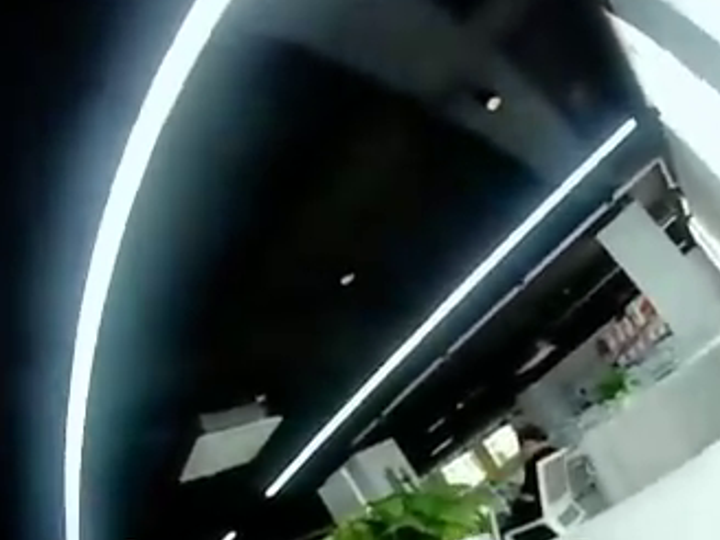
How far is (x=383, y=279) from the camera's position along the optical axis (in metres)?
3.668

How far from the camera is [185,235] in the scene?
245.2 cm

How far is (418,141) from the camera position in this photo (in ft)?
9.153

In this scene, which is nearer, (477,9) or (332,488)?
(477,9)

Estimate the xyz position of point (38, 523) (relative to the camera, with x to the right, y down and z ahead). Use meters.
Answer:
(-3.314, 2.192, 3.291)

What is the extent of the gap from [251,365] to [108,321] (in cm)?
138.1

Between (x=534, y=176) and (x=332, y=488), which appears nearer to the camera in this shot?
(x=534, y=176)

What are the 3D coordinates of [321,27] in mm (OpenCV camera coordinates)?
(-204, -1142, 1956)

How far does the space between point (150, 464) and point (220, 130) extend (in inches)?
127.97

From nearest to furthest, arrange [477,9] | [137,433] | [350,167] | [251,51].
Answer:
1. [251,51]
2. [477,9]
3. [350,167]
4. [137,433]

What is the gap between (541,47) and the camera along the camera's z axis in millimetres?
2563

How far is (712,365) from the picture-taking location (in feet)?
2.593

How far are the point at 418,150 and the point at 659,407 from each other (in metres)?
2.247

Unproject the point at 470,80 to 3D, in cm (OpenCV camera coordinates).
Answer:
(61.3, -116.7, 258.2)

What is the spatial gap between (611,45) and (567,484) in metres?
3.078

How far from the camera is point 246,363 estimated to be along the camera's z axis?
3.598 metres

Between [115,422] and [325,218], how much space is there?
88.64 inches

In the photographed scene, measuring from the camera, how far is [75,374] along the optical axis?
227.3 centimetres

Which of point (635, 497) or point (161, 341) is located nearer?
point (635, 497)

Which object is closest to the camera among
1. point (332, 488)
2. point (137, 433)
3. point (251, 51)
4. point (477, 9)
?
point (251, 51)

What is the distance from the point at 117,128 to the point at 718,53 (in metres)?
2.709

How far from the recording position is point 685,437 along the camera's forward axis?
794 mm

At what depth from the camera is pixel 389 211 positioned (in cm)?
313.8
